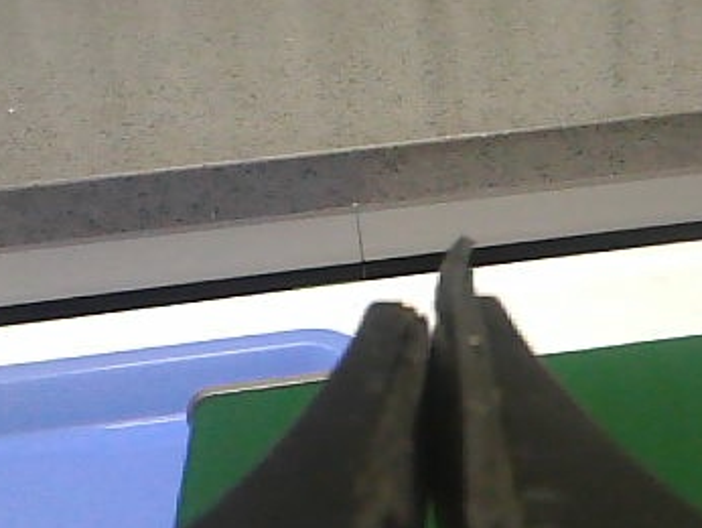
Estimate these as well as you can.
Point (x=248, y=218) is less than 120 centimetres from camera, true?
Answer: yes
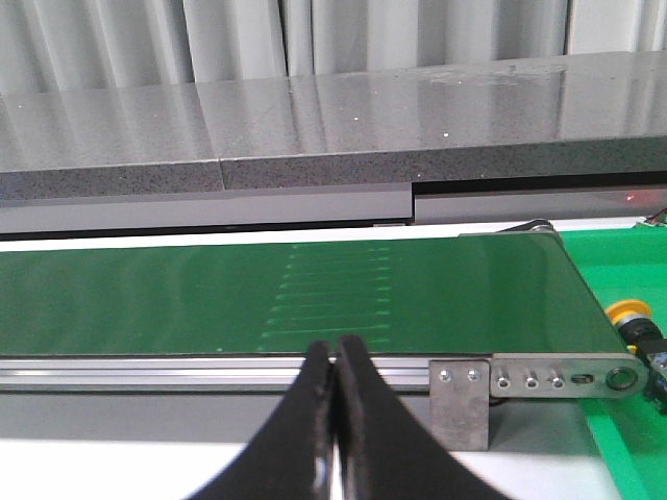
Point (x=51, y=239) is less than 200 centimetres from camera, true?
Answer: yes
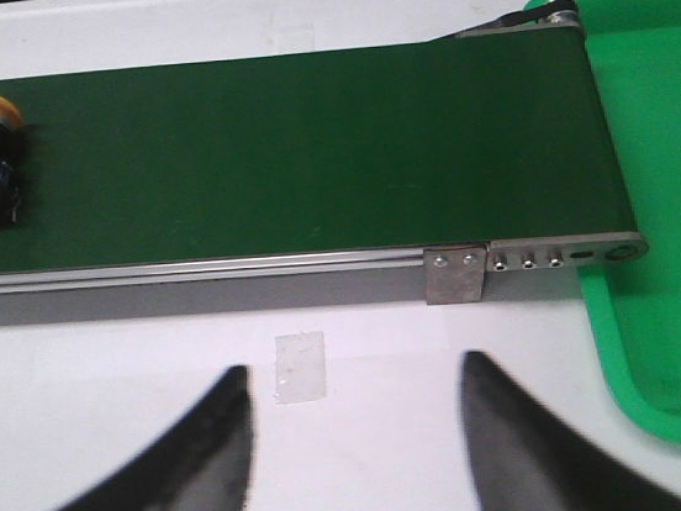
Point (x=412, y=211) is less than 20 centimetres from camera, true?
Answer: no
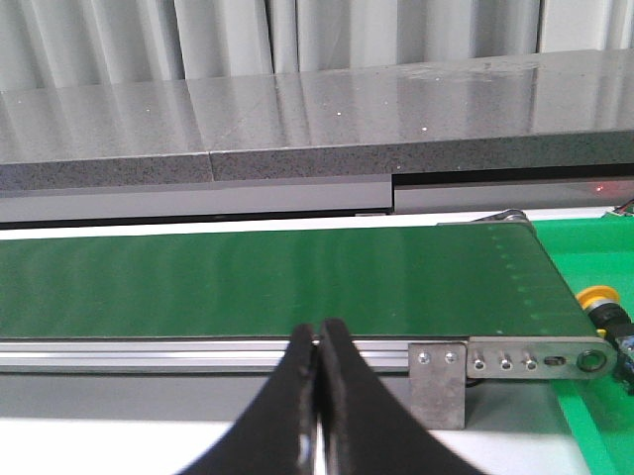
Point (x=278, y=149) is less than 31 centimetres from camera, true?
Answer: no
